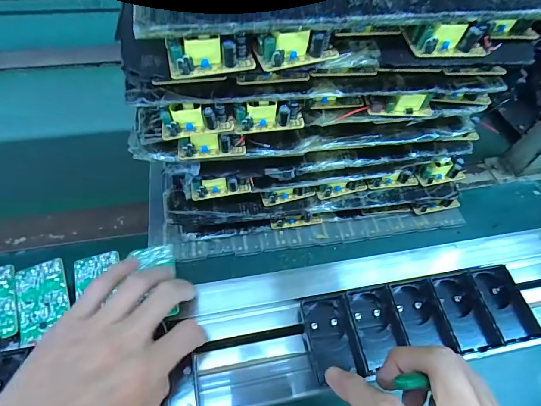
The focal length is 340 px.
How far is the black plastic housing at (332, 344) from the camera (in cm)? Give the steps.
Edges: (303, 300), (322, 384)
Real size ~ 7.8 cm
Apparent size = sqrt((322 - 303)**2 + (384 - 300)**2) = 86 px
Distance = focal length * real size / apparent size = 340 * 7.8 / 86 = 30.8 cm
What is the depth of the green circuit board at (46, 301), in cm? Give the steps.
Edges: (31, 266), (38, 340)
Real size ~ 6.2 cm
Apparent size = sqrt((38 - 31)**2 + (340 - 266)**2) = 74 px
Distance = focal length * real size / apparent size = 340 * 6.2 / 74 = 28.5 cm
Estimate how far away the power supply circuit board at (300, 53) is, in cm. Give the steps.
Edges: (252, 51), (330, 38)
Real size ~ 6.1 cm
Apparent size = sqrt((330 - 252)**2 + (51 - 38)**2) = 79 px
Distance = focal length * real size / apparent size = 340 * 6.1 / 79 = 26.3 cm
